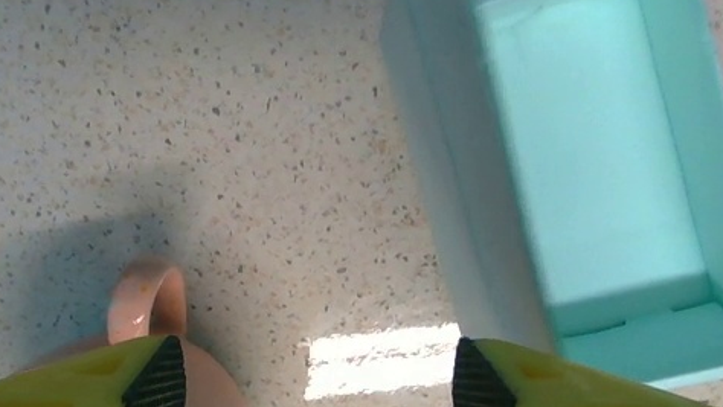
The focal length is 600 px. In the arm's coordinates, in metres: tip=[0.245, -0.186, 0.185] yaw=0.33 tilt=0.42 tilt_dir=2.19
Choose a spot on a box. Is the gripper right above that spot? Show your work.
Box: pixel (565, 116)
Spot straight below the gripper: (368, 198)
Offset right in the picture ~ 0.083 m
Offset up in the picture ~ 0.037 m
Picture right, in the arm's axes = (cos(yaw), sin(yaw)) = (cos(0.33), sin(0.33)) = (0.946, 0.324)
Picture up, in the arm's axes = (-sin(yaw), cos(yaw)) = (-0.324, 0.946)
Move = offset right * picture right + offset up * picture up = 0.083 * (0.946, 0.324) + 0.037 * (-0.324, 0.946) = (0.067, 0.062) m
Goal = tip + move = (0.245, -0.186) + (0.067, 0.062) = (0.312, -0.124) m
Length of the move = sqrt(0.067**2 + 0.062**2) = 0.091 m
Lined up (within 0.02 m)? 0.091 >= 0.02, so no
